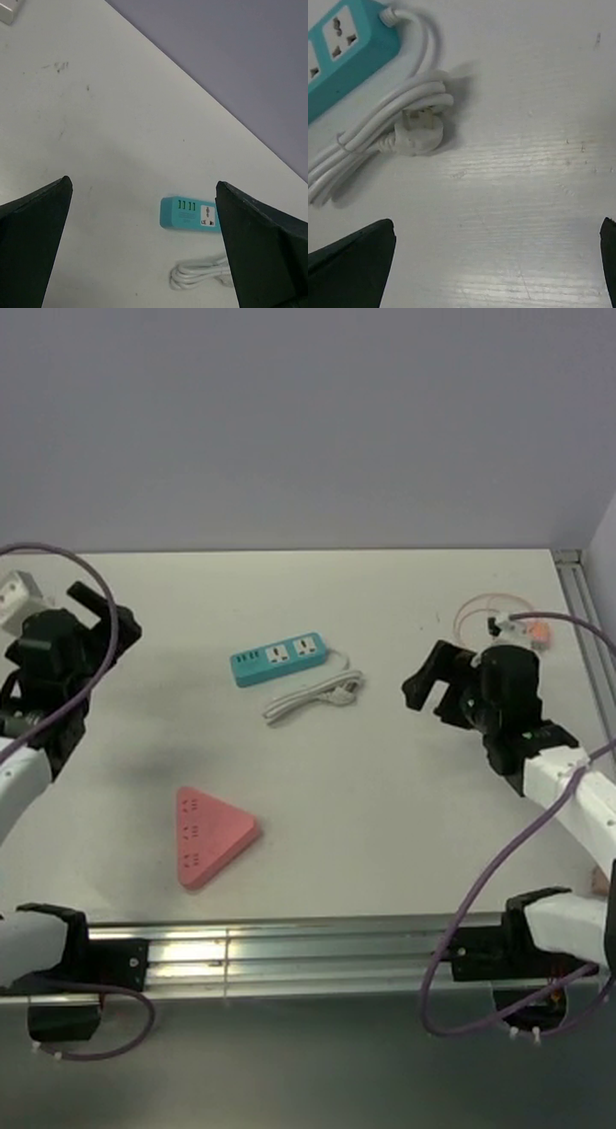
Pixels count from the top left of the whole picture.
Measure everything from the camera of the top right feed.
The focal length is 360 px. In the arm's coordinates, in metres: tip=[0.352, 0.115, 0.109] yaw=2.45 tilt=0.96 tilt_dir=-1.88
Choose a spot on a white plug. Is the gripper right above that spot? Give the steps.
White plug: pixel (417, 134)
Going straight down, the gripper lands at: (572, 210)
Gap right in the picture ≈ -0.106 m
Gap up in the picture ≈ 0.053 m
Picture right, in the arm's axes = (cos(yaw), sin(yaw)) = (cos(2.45), sin(2.45)) = (-0.770, 0.638)
Picture up, in the arm's axes = (-sin(yaw), cos(yaw)) = (-0.638, -0.770)
Move = gap right * picture right + gap up * picture up = -0.106 * (-0.770, 0.638) + 0.053 * (-0.638, -0.770) = (0.048, -0.108) m
New position = tip + move = (0.352, 0.115) + (0.048, -0.108) = (0.400, 0.007) m
Distance to move = sqrt(0.048^2 + (-0.108)^2) = 0.118 m
Lined up (within 0.02 m)? 0.118 >= 0.02, so no
